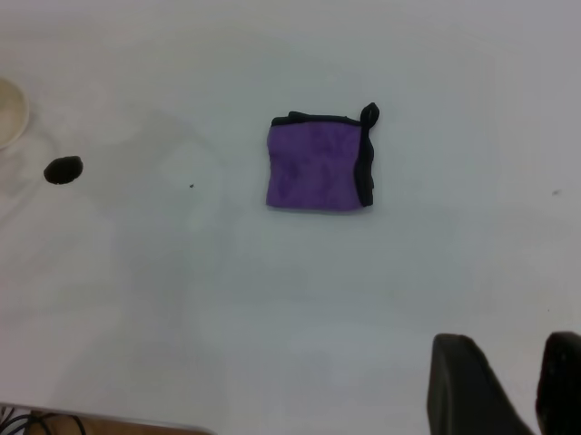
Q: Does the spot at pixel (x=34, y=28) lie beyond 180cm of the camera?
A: no
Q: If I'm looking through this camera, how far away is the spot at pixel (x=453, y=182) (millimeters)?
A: 567mm
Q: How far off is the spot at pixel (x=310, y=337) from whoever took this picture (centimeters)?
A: 49.4cm
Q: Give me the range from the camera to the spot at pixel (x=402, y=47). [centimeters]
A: 67.6cm
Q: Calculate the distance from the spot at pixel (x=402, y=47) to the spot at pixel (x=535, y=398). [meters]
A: 0.425m
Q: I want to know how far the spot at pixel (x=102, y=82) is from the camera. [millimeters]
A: 692mm
